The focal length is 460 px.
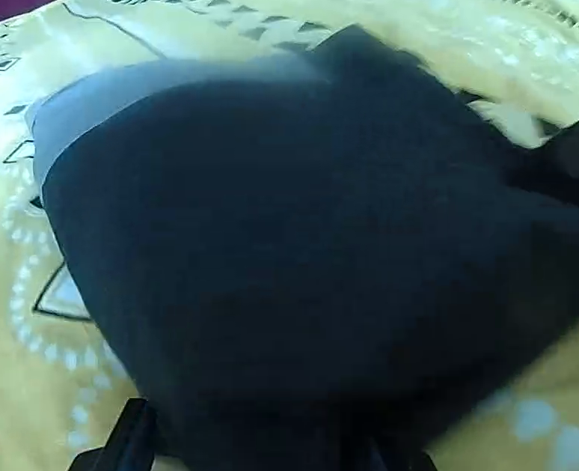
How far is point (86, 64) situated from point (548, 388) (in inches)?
21.43

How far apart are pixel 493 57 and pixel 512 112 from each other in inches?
5.54

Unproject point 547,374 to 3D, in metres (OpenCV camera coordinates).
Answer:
(0.108, 0.053, 0.161)

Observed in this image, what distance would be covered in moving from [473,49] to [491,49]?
2.6 cm

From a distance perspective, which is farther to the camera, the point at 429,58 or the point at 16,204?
the point at 429,58

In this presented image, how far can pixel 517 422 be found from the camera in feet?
0.478

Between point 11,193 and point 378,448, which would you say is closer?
point 378,448

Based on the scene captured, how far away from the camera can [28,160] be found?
1.045 feet

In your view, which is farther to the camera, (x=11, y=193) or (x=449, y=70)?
(x=449, y=70)

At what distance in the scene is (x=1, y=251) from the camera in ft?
0.773

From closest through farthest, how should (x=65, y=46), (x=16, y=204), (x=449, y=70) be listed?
(x=16, y=204)
(x=449, y=70)
(x=65, y=46)

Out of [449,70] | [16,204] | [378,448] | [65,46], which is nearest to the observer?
[378,448]

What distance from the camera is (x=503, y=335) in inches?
5.90

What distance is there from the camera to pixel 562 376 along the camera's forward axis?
0.160 meters

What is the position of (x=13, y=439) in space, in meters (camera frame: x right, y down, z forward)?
(-0.110, 0.079, 0.145)

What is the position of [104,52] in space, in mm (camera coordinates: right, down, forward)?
(-224, -236, 510)

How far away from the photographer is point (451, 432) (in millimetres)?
144

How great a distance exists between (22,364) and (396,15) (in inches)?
22.39

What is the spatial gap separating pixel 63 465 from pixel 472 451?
0.491 feet

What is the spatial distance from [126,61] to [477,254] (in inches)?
17.49

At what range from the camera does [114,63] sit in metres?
0.467

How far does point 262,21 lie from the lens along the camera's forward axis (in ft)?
1.771

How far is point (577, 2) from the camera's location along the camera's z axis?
470mm
